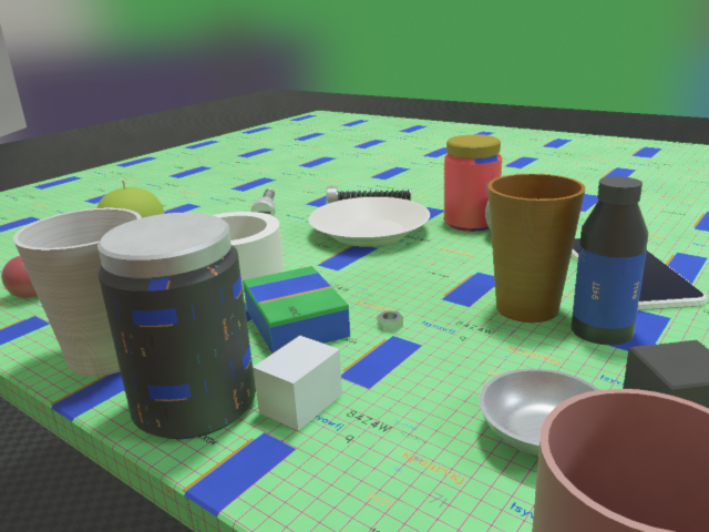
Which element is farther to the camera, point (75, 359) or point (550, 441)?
point (75, 359)

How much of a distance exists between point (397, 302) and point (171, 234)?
0.815 feet

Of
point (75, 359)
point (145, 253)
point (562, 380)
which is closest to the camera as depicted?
point (145, 253)

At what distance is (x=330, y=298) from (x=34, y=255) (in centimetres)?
22.2

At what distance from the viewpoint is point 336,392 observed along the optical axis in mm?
442

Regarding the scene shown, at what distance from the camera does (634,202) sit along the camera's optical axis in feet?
1.50

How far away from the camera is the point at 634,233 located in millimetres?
458

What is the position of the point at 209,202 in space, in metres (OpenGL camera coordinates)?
(-0.205, 0.090, -0.888)

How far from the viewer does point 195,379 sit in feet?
1.28

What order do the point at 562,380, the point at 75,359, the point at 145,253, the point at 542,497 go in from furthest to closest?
the point at 75,359 > the point at 562,380 > the point at 145,253 > the point at 542,497

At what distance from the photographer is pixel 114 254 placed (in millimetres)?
364

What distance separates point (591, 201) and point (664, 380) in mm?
488

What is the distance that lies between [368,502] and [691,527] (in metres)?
0.16

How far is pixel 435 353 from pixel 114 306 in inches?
9.56

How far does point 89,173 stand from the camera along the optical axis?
1073mm

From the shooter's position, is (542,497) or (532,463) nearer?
(542,497)

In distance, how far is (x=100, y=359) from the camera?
1.571 ft

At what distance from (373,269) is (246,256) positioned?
0.431 feet

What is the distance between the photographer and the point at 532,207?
480 mm

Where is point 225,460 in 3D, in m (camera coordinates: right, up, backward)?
(-0.080, -0.121, -0.390)

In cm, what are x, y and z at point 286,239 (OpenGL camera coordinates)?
(-8.0, 3.1, -73.7)

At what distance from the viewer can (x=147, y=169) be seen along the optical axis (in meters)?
1.08
